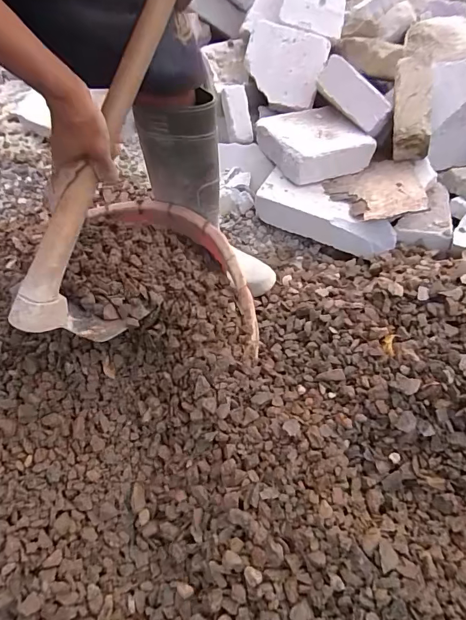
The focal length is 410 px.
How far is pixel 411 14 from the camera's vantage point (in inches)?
44.27

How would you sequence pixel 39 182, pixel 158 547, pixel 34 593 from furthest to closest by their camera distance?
pixel 39 182
pixel 158 547
pixel 34 593

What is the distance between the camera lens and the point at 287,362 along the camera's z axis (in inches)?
28.05

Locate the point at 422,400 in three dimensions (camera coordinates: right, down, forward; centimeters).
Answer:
(27.5, 13.2, 59.3)

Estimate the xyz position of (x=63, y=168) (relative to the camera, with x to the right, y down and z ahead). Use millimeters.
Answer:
(-202, -169, 489)

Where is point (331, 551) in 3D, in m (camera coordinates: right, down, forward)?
(0.124, 0.305, 0.516)

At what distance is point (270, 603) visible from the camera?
0.509m

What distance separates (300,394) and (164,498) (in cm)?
26.1

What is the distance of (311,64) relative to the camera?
0.994m

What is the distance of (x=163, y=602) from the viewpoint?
1.852 ft

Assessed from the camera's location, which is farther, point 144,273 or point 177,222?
point 177,222

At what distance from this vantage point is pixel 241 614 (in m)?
0.519

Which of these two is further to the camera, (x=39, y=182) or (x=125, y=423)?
(x=39, y=182)

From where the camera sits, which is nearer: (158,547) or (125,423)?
(158,547)

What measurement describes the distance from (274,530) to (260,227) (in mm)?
663

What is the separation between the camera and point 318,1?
1003 mm

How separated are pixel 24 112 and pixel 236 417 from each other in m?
1.071

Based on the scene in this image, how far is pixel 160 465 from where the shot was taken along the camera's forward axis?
64.3 cm

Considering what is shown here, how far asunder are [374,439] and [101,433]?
16.83 inches

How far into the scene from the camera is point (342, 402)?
628 millimetres

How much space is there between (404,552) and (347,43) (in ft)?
3.601

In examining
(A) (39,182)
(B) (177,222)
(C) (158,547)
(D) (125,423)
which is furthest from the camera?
(A) (39,182)

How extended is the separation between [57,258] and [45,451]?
0.310 m
